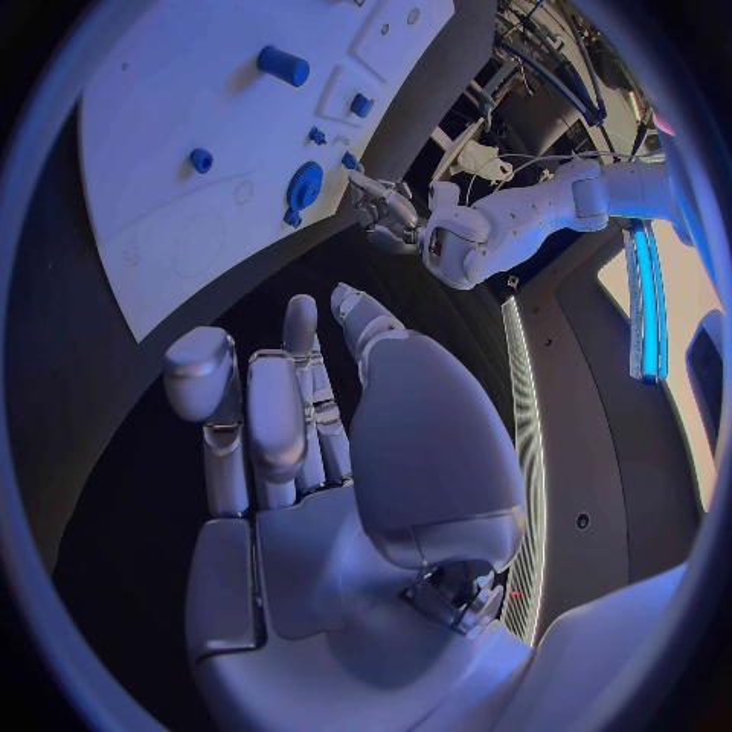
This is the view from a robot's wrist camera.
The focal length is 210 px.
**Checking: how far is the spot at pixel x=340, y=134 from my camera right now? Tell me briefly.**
0.21 m.

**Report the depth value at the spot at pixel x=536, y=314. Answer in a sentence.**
It's about 1.80 m away.

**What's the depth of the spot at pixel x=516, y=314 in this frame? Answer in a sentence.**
Its depth is about 2.06 m.

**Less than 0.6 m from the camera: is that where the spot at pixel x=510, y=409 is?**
Nope.

